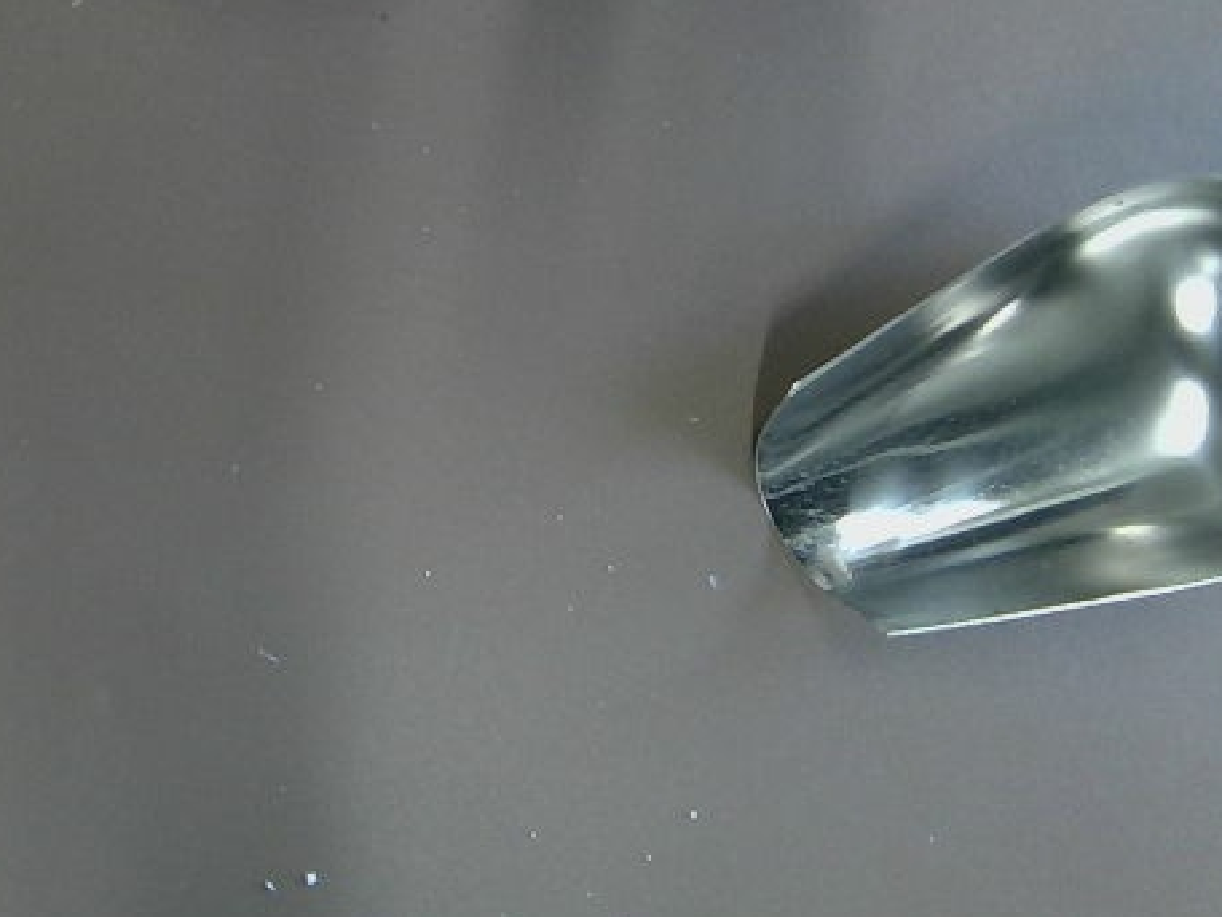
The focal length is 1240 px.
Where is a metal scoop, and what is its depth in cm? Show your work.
Location: (1073, 416)
Endpoints: (1027, 238), (1090, 605)
Span in the image = sqrt((1090 - 1027)^2 + (605 - 238)^2) = 372 px
Physical span: about 9.9 cm
Distance = focal length * physical span / span in the image = 1240 * 9.9 / 372 = 33.0 cm
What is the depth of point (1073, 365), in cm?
31.0
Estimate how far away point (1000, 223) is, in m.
0.332
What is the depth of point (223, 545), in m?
0.326
